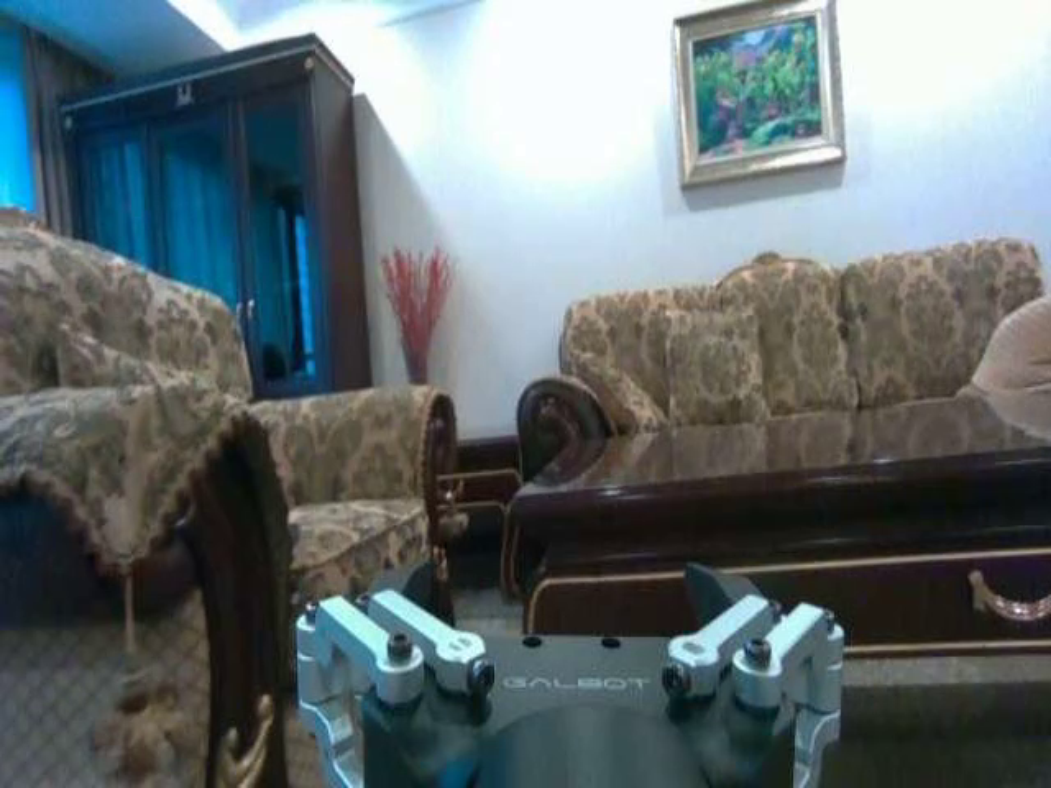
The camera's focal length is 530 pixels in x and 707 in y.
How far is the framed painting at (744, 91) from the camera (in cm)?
253.1
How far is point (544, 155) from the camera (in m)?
2.88
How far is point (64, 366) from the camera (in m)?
1.11
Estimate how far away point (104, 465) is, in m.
0.59
